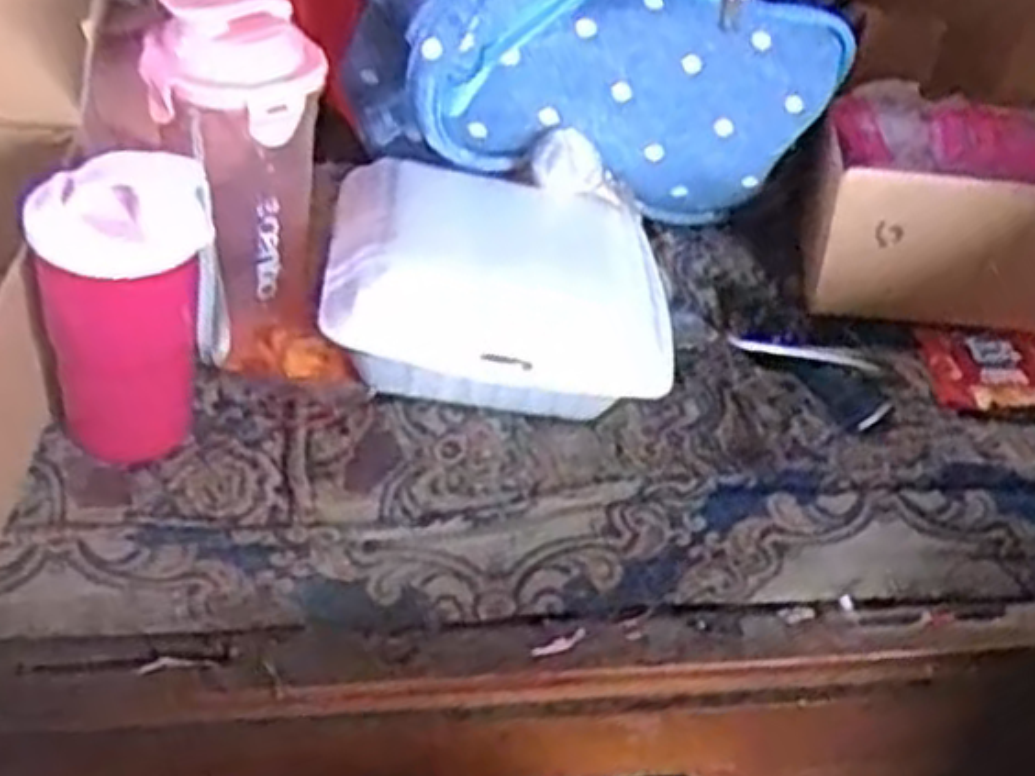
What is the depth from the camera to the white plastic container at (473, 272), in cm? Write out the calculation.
Opposite edges: (323, 270), (672, 328)
True size across the view: about 19.8 cm
Apparent size = sqrt((672 - 323)^2 + (328 - 270)^2) = 354 px
Focal length: about 1280 px
Distance = focal length * true size / apparent size = 1280 * 19.8 / 354 = 71.6 cm
